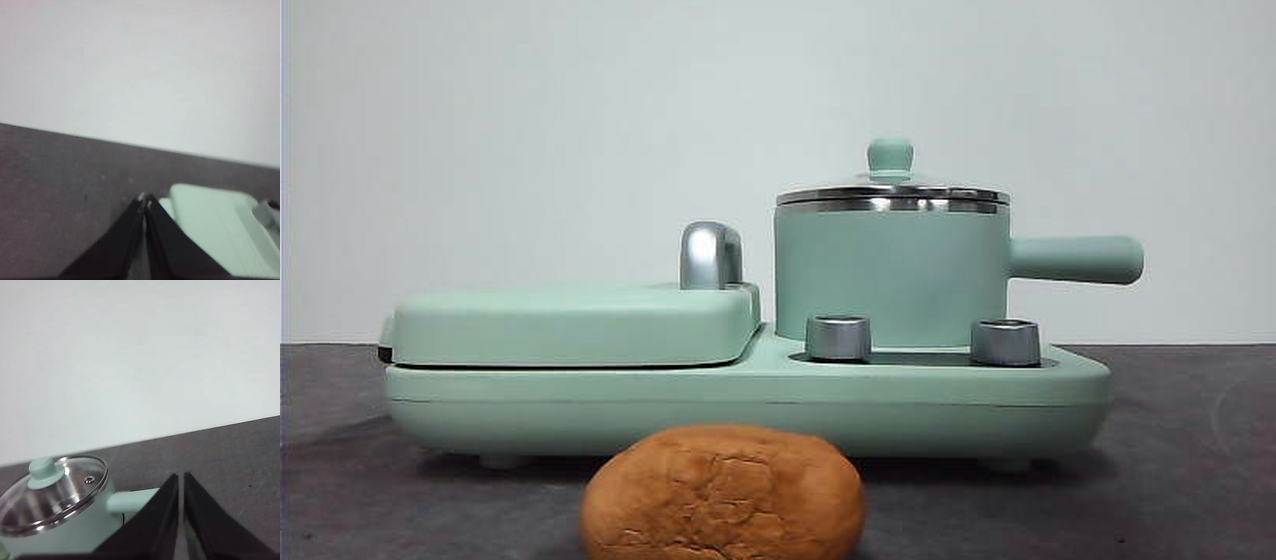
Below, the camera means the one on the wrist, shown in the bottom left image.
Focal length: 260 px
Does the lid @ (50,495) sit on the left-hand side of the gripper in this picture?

Yes

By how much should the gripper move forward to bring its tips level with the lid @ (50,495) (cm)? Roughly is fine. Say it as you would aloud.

Twenty-two centimetres

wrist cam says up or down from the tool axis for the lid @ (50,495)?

Down

